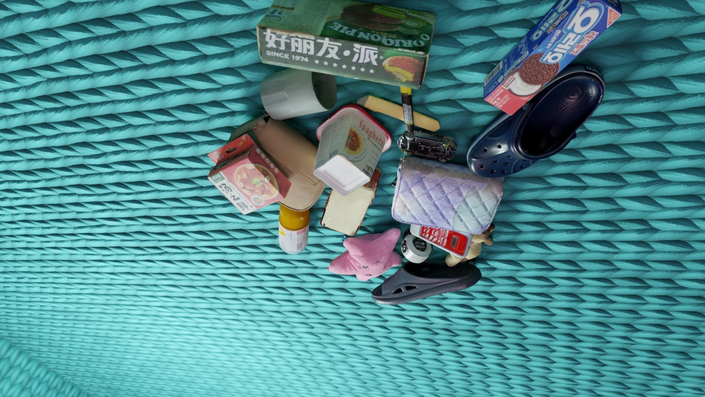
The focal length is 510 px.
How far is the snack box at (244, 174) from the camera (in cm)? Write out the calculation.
Opposite edges: (220, 147), (271, 203)
Physical size across the view ~ 13.8 cm
Apparent size = sqrt((271 - 220)**2 + (203 - 147)**2) = 76 px
Depth = focal length * physical size / apparent size = 510 * 13.8 / 76 = 92.6 cm
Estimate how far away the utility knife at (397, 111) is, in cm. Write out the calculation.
Opposite edges: (358, 99), (439, 127)
Physical size across the view ~ 14.8 cm
Apparent size = sqrt((439 - 358)**2 + (127 - 99)**2) = 86 px
Depth = focal length * physical size / apparent size = 510 * 14.8 / 86 = 87.8 cm
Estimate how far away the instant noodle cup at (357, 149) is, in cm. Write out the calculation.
Opposite edges: (372, 117), (322, 181)
Physical size across the view ~ 14.4 cm
Apparent size = sqrt((372 - 322)**2 + (181 - 117)**2) = 81 px
Depth = focal length * physical size / apparent size = 510 * 14.4 / 81 = 90.7 cm
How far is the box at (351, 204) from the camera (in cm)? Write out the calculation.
Opposite edges: (377, 167), (350, 236)
Physical size across the view ~ 15.0 cm
Apparent size = sqrt((377 - 350)**2 + (236 - 167)**2) = 74 px
Depth = focal length * physical size / apparent size = 510 * 15.0 / 74 = 103.4 cm
